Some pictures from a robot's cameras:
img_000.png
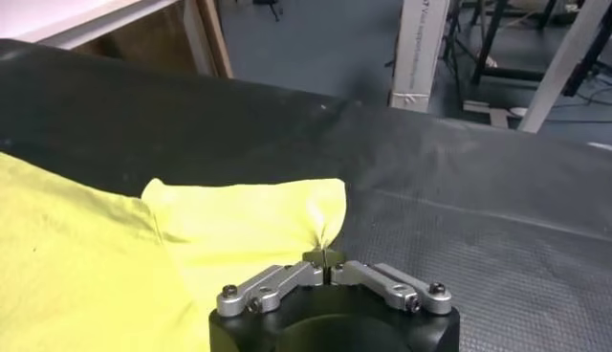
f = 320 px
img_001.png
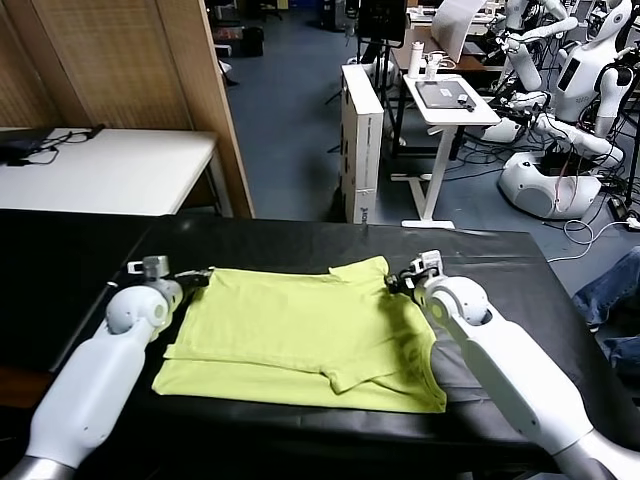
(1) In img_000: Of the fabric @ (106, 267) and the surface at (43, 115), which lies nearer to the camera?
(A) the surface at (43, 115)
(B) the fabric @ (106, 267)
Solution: B
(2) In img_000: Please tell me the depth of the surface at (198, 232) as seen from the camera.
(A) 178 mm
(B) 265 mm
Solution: B
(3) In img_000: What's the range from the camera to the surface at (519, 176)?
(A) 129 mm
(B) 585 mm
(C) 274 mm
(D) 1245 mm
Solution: C
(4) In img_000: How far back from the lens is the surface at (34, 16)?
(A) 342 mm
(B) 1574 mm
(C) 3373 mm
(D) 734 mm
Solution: D
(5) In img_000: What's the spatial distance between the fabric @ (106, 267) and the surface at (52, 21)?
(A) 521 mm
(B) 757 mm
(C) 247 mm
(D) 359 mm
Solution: B
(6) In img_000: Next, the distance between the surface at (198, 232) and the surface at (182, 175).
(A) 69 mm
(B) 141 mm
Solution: A
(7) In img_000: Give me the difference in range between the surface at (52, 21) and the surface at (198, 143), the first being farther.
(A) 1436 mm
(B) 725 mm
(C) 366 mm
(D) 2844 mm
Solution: C
